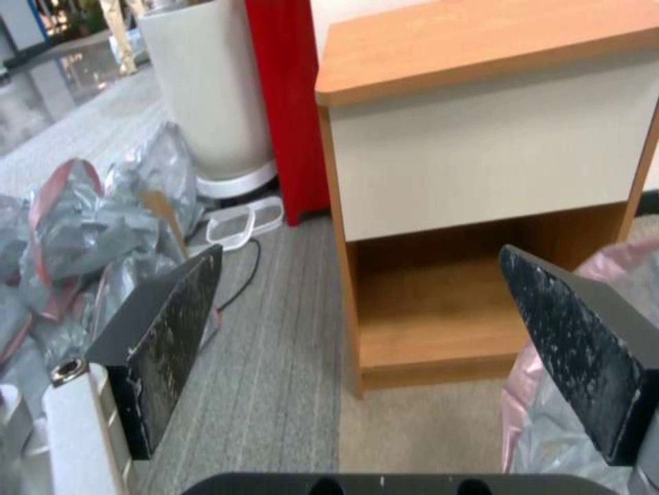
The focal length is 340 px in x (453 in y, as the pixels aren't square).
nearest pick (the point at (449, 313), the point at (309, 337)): point at (449, 313)
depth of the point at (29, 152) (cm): 219.0
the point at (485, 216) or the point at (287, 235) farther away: point at (287, 235)
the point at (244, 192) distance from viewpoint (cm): 113.1
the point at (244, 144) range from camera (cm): 106.4
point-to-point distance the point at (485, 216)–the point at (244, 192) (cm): 85.2
